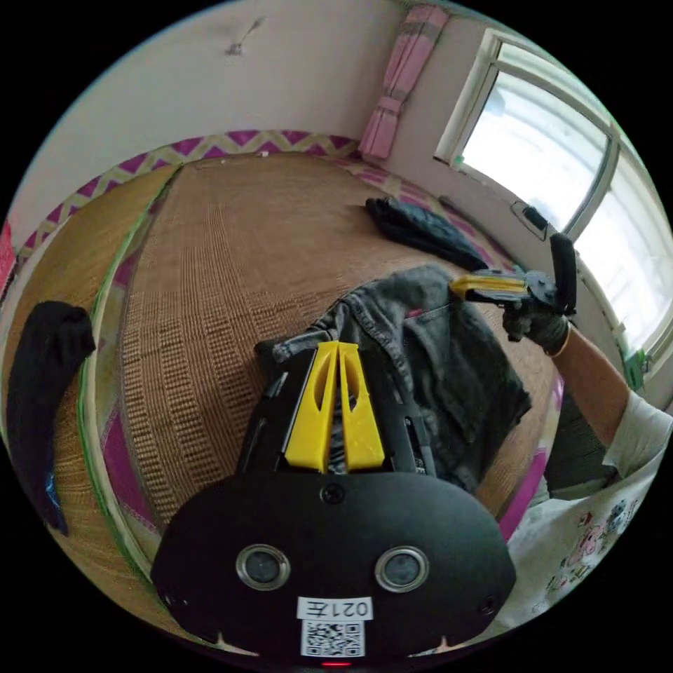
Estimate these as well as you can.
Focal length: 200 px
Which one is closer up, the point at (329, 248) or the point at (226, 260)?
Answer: point at (226, 260)
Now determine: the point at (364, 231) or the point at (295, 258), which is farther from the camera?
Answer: point at (364, 231)
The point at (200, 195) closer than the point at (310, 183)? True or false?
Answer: true
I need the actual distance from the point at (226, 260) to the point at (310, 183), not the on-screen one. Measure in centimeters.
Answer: 58.3
